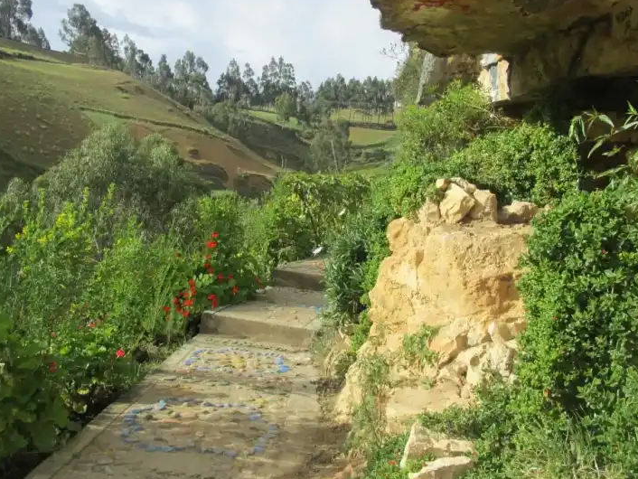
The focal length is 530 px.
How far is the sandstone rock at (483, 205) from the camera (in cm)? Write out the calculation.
Opposite edges: (483, 189), (483, 220)
True span ~ 23.8 cm
Span in pixels = 220 - 189 = 31 px
Depth = focal length * true span / span in pixels = 530 * 23.8 / 31 = 406.9 cm
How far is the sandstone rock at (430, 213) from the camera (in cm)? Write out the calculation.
Opposite edges: (417, 214), (441, 214)
True span ~ 19.2 cm
Span in pixels = 441 - 417 = 24 px
Depth = focal length * true span / span in pixels = 530 * 19.2 / 24 = 424.0 cm
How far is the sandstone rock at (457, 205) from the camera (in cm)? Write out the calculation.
Opposite edges: (464, 189), (444, 221)
True span ~ 29.2 cm
Span in pixels = sqrt((464 - 444)**2 + (221 - 189)**2) = 38 px
Depth = focal length * true span / span in pixels = 530 * 29.2 / 38 = 407.3 cm
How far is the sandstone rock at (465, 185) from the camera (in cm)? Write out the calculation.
Opposite edges: (450, 177), (476, 191)
True span ~ 23.4 cm
Span in pixels = sqrt((476 - 450)**2 + (191 - 177)**2) = 30 px
Depth = focal length * true span / span in pixels = 530 * 23.4 / 30 = 413.4 cm
